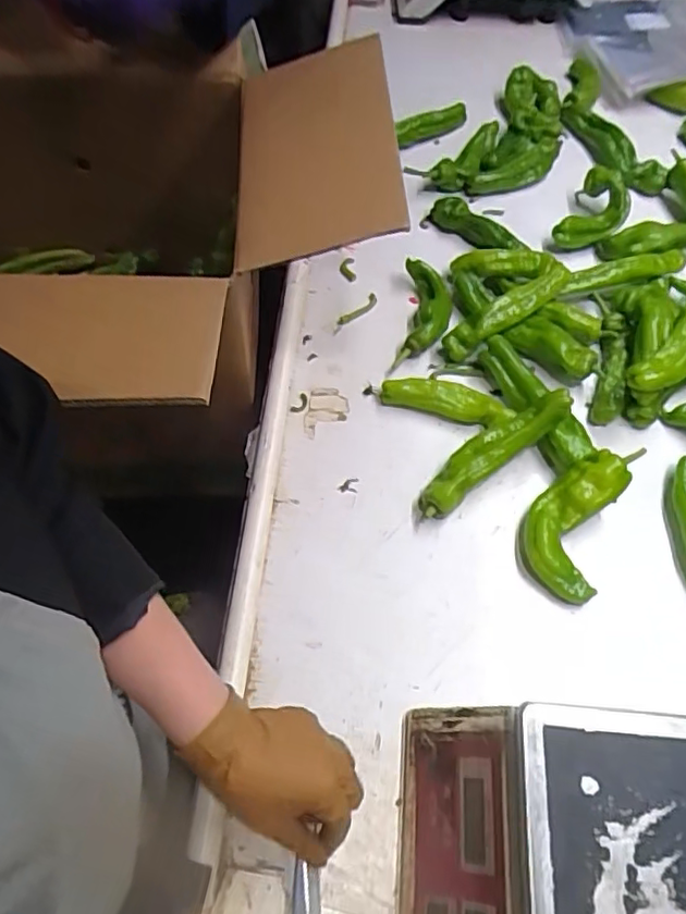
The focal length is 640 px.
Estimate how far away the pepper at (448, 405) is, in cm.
67.2
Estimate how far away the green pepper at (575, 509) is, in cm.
59.8
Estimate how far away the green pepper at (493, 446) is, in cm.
61.6
